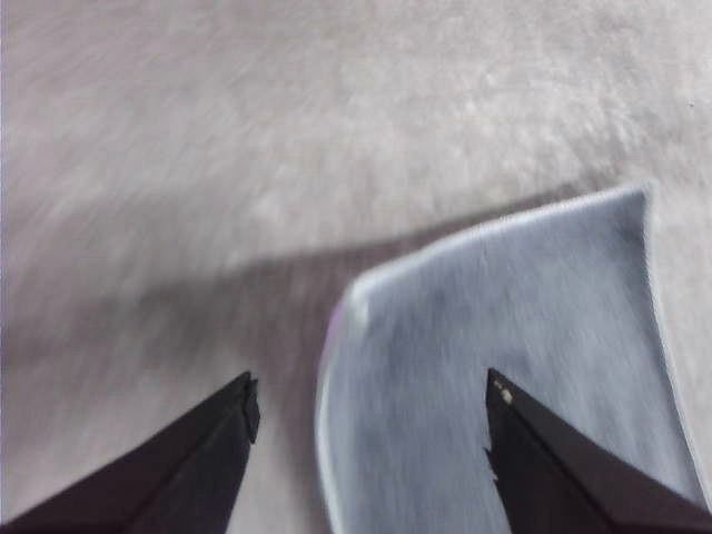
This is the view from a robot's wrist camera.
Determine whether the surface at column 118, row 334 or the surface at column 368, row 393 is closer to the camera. surface at column 118, row 334
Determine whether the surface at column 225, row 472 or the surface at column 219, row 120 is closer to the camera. surface at column 225, row 472
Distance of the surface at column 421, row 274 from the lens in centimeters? 21.3
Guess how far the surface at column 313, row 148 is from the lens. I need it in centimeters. 19.8
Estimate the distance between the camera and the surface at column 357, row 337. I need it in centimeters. 19.4
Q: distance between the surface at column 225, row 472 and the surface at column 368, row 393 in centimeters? 9.7
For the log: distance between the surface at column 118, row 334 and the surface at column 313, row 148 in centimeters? 9.7
